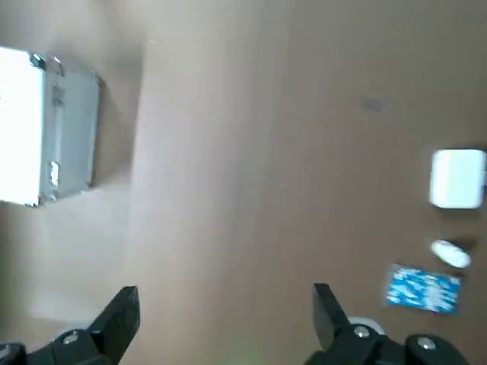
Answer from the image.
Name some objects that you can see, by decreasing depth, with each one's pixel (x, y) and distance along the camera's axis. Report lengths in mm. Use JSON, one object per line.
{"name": "blue patterned packet", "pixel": [421, 289], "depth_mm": 597}
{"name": "white oval object", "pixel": [450, 253], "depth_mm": 548}
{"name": "white square box", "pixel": [457, 176], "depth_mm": 533}
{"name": "white square box", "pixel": [49, 106], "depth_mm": 473}

